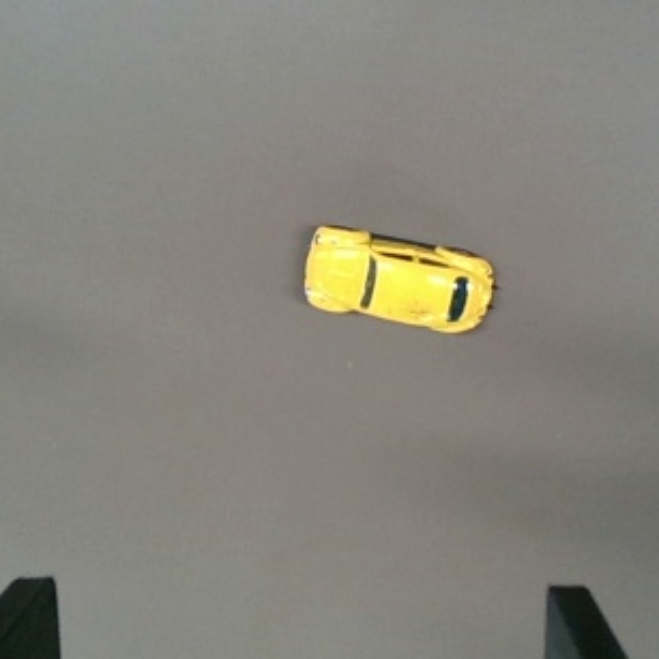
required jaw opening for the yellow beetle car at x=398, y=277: 4 cm.
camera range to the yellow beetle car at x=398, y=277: 45 cm.
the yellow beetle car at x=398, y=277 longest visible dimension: 11 cm.
